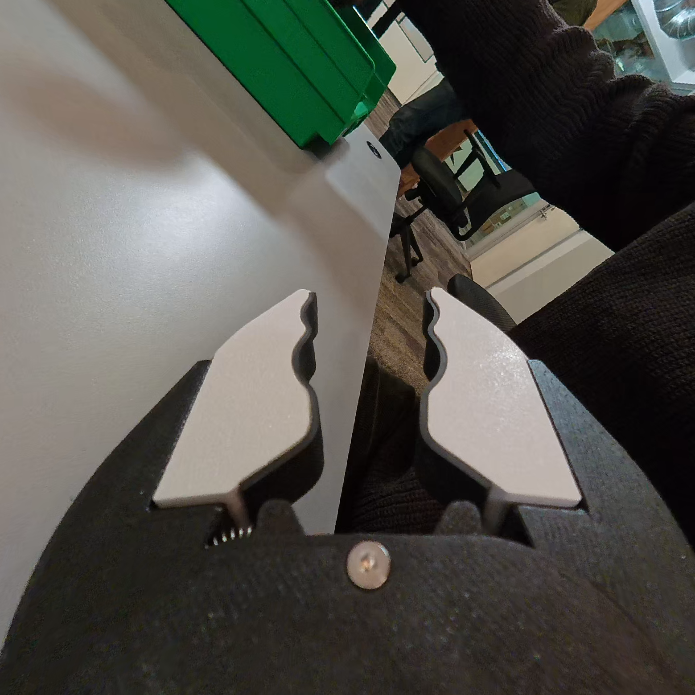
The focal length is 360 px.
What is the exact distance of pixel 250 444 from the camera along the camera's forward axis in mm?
74

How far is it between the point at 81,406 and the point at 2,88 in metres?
0.145

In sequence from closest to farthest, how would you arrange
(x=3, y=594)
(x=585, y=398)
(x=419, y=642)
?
(x=419, y=642) < (x=3, y=594) < (x=585, y=398)

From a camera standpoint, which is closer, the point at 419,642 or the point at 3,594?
the point at 419,642

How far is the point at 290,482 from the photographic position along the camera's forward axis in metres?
0.074

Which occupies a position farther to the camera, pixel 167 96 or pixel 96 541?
pixel 167 96

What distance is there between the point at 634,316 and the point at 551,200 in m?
0.236

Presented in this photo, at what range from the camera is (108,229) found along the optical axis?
159 millimetres

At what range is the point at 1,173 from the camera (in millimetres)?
139

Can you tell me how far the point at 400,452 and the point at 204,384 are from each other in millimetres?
248

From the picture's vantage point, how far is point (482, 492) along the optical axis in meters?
0.064

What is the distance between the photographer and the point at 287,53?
293 mm

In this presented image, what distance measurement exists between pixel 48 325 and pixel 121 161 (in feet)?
0.334

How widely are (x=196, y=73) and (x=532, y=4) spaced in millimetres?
321

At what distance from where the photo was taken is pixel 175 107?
23.4cm

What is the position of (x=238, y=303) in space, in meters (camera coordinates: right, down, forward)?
(-0.056, -0.024, 0.192)

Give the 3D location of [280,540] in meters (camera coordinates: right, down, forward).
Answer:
(-0.009, 0.028, 0.056)

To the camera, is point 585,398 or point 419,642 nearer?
point 419,642

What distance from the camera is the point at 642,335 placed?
20.7cm

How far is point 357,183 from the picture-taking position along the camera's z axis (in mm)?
419

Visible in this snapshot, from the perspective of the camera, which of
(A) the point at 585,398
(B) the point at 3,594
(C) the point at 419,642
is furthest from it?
(A) the point at 585,398

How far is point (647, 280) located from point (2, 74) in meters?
0.369

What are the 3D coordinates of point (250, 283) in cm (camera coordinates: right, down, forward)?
(-5.4, -3.7, 20.5)
